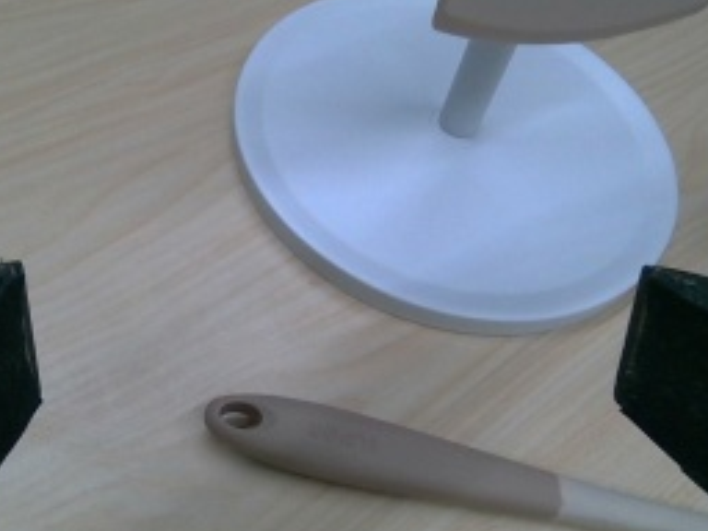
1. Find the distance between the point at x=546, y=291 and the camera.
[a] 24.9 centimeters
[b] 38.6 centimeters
[a]
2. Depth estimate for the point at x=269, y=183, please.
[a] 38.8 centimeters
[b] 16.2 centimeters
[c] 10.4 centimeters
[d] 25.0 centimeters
[d]
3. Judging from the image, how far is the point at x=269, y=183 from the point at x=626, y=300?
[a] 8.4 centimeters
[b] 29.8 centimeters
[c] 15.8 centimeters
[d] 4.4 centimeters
[c]
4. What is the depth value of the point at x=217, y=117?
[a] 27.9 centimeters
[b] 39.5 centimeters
[a]
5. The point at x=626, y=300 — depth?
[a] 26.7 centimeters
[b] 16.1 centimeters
[a]
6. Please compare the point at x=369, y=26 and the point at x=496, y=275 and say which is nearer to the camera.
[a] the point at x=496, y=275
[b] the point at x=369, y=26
[a]
